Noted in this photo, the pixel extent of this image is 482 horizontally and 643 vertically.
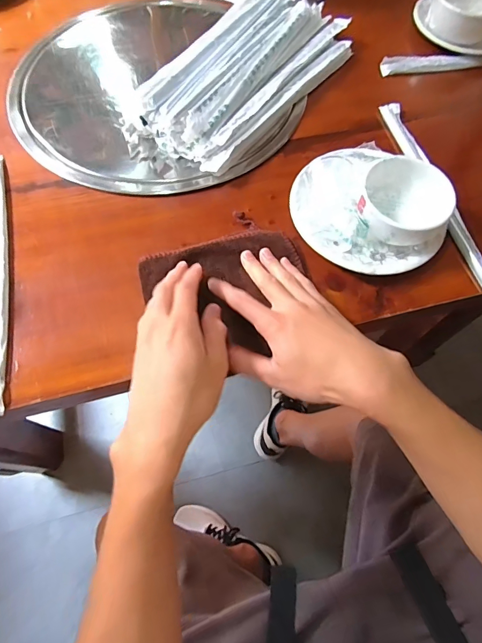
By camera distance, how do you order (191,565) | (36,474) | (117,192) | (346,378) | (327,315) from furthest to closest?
(36,474) → (191,565) → (117,192) → (327,315) → (346,378)

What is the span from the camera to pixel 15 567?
93.0cm

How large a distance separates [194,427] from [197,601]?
13.93 inches

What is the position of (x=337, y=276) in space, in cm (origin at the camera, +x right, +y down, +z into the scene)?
(10.0, -4.8, 40.1)

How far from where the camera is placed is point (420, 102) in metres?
0.584

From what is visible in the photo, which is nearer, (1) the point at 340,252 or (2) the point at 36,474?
(1) the point at 340,252

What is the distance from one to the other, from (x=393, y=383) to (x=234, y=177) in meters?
0.296

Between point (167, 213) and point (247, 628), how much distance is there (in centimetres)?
47.2

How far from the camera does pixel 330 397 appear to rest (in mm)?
304

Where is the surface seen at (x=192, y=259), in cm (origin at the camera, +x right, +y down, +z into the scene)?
(-4.9, -6.3, 38.7)

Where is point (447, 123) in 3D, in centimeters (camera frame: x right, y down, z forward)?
(29.7, -28.5, 54.5)

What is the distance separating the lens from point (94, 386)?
14.01 inches

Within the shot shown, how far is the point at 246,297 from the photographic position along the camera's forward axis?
342mm

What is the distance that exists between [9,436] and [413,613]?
0.737 meters

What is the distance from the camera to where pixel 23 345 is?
366 mm

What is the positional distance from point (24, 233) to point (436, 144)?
0.566m

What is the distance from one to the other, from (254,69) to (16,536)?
3.606ft

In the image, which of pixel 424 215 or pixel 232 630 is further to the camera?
pixel 232 630

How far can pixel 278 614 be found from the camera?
1.503 feet

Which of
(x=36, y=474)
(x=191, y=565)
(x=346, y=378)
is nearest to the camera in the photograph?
(x=346, y=378)

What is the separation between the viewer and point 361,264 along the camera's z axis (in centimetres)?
38.7

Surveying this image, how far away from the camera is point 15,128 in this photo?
1.532 ft

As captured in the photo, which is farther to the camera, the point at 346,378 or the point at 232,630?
the point at 232,630
